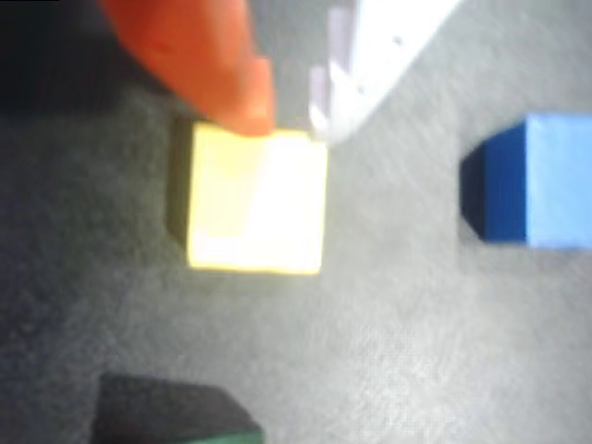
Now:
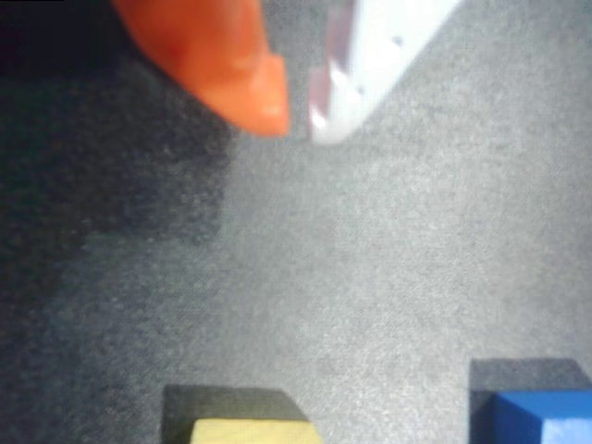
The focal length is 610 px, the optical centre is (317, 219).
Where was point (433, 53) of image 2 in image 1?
out of view
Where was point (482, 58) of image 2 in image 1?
out of view
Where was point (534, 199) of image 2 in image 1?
out of view
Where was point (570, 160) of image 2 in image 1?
out of view
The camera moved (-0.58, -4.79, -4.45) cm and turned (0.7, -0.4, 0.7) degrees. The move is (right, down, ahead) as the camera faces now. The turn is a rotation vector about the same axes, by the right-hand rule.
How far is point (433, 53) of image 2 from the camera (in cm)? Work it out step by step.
Match in image 1: out of view, so can't triangulate
Depth ~ 12.0 cm
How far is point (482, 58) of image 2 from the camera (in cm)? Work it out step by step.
Match in image 1: out of view, so can't triangulate
Depth ~ 12.1 cm
